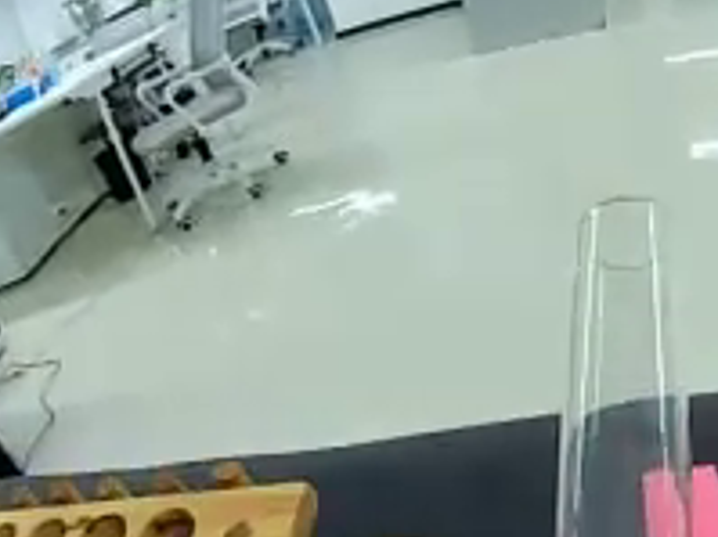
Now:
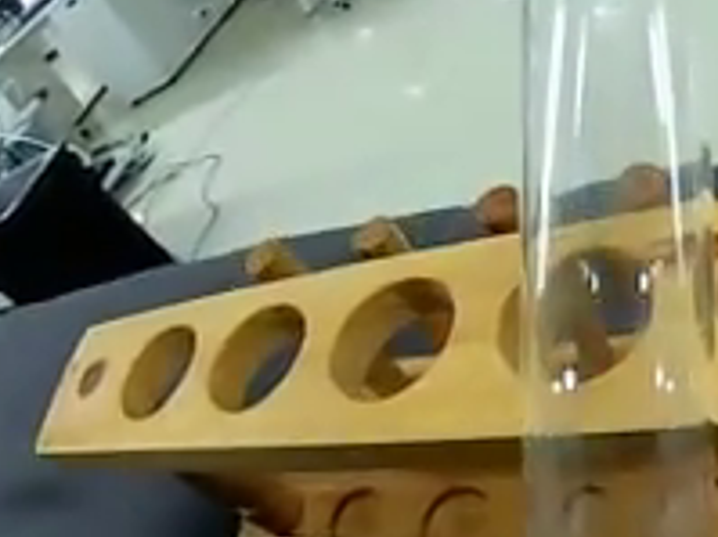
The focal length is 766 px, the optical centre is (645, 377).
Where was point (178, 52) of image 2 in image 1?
[35, 247]
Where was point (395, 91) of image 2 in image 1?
[219, 320]
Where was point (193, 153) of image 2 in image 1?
[37, 355]
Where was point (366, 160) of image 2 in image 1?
[187, 385]
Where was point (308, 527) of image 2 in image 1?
out of view
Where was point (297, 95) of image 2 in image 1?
[135, 311]
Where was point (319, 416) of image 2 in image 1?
out of view
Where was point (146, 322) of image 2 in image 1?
out of view
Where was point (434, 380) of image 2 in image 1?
out of view
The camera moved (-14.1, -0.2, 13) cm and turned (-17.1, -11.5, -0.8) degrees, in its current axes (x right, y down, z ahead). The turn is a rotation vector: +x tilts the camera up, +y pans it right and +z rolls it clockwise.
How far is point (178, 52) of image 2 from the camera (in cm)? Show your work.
In image 1: (35, 247)
Lens distortion: too large to triangulate
Depth by eye ≈ 284.6 cm
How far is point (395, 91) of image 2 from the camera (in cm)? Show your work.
In image 1: (219, 320)
Lens distortion: too large to triangulate
Depth by eye ≈ 196.7 cm
